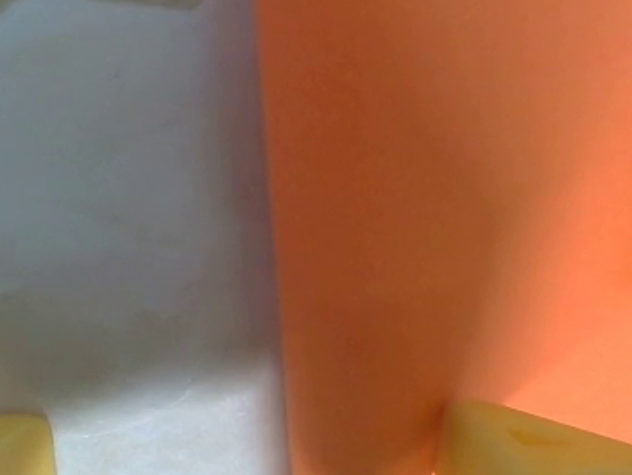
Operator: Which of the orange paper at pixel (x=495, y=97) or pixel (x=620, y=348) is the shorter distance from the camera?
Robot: The orange paper at pixel (x=495, y=97)
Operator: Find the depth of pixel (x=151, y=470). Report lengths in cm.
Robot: 9.7 centimetres
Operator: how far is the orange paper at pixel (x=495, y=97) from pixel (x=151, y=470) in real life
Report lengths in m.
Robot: 0.067 metres
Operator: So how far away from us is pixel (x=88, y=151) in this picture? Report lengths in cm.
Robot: 7.5 centimetres
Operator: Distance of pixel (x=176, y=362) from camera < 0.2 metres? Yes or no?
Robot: Yes
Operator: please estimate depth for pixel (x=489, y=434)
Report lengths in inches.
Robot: 3.3 inches
